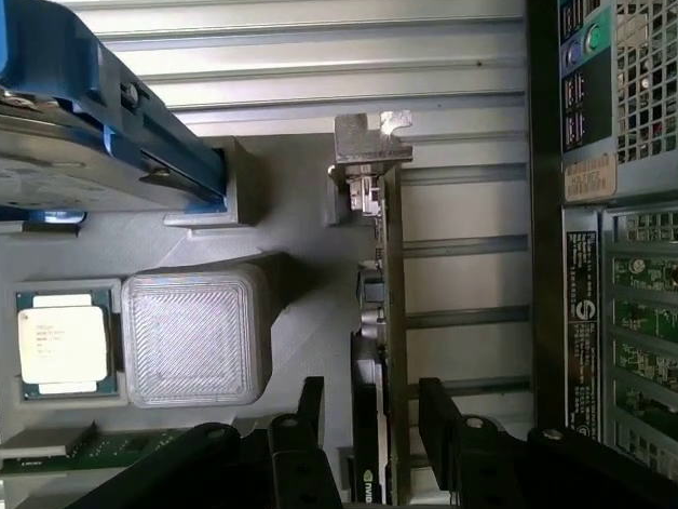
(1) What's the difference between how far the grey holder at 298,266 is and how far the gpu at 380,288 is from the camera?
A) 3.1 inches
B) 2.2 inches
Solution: A
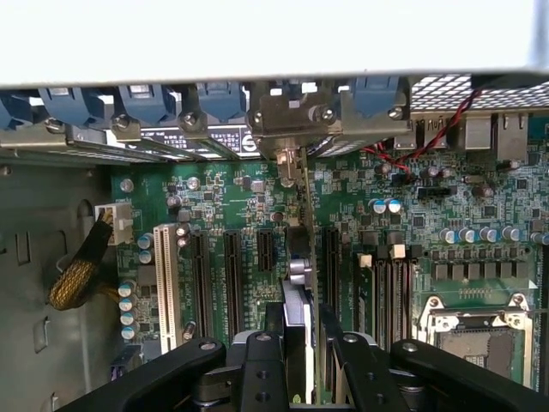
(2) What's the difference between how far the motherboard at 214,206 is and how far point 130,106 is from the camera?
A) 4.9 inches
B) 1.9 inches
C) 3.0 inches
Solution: A
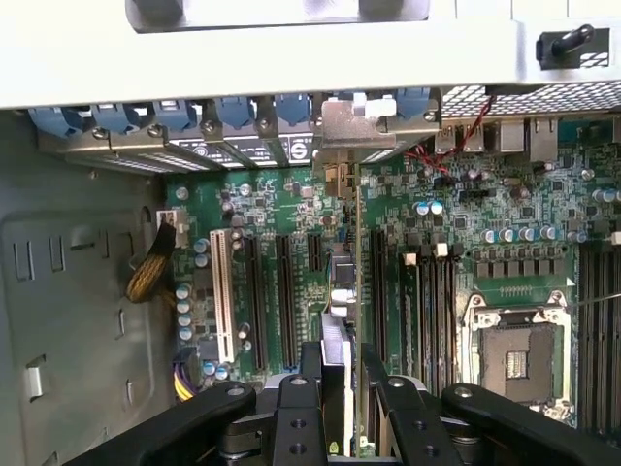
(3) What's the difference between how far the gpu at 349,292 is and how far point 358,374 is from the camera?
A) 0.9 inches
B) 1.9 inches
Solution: A
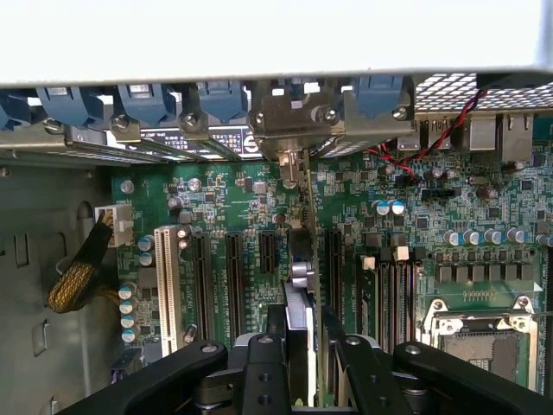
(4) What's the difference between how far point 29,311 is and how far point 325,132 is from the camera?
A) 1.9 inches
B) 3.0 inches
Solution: A
